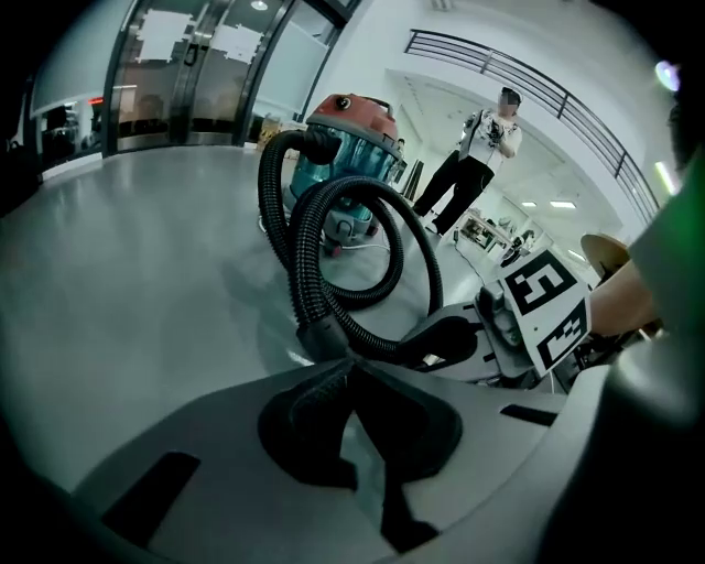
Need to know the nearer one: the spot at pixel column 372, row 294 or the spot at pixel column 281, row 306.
The spot at pixel column 281, row 306 is in front.
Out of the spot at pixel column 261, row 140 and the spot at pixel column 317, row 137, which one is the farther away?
The spot at pixel column 261, row 140 is the farther one.
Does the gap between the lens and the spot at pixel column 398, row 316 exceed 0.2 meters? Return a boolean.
True
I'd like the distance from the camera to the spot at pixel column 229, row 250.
Roughly 0.360 meters.
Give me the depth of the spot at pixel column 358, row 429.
Around 0.202 meters.
